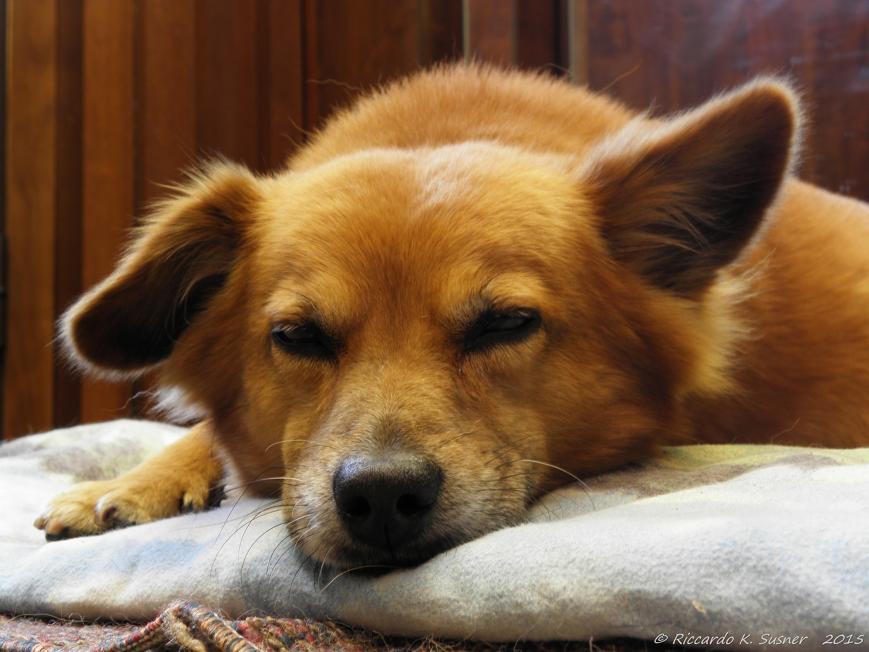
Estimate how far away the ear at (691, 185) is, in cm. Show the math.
Endpoints: (584, 184), (800, 112)
Actual size ~ 9.0 cm
Size in pixels = sqrt((800 - 584)**2 + (184 - 112)**2) = 228 px
Focal length ~ 1660 px
Depth = focal length * actual size / size in pixels = 1660 * 9.0 / 228 = 65.5 cm
